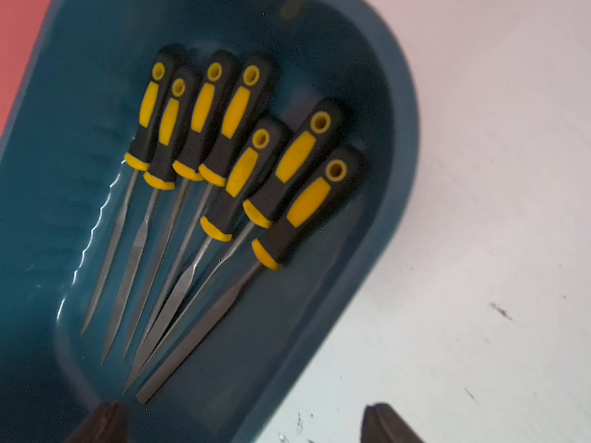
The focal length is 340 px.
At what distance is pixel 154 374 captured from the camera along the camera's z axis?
19.5cm

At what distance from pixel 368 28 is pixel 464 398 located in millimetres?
133

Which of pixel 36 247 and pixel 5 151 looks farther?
pixel 36 247

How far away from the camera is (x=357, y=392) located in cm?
15.8

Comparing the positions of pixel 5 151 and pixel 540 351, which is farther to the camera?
pixel 5 151

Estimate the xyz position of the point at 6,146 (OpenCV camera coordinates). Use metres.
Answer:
(-0.150, -0.036, 0.159)

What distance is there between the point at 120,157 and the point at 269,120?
0.109m

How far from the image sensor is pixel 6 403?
181 mm

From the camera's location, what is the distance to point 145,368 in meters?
0.198

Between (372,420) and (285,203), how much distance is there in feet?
0.306

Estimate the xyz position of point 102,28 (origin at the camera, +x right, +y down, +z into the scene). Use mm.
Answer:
(-99, -92, 166)

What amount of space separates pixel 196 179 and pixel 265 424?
125mm

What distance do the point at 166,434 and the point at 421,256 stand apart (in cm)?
17.0

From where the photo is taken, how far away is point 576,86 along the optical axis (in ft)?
0.456

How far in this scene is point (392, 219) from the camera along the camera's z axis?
0.091m

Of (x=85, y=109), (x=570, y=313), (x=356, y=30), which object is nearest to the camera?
(x=356, y=30)

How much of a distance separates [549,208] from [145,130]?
0.195 meters

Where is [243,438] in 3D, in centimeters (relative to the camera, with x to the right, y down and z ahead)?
(-1.7, 6.3, 10.3)

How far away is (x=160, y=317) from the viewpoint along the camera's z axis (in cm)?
19.6

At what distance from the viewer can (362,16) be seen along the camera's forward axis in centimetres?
9.4

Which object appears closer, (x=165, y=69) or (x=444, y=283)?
(x=444, y=283)

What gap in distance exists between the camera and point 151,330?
0.198 metres

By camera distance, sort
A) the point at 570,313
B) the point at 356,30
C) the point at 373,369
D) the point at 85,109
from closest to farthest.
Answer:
the point at 356,30
the point at 570,313
the point at 373,369
the point at 85,109
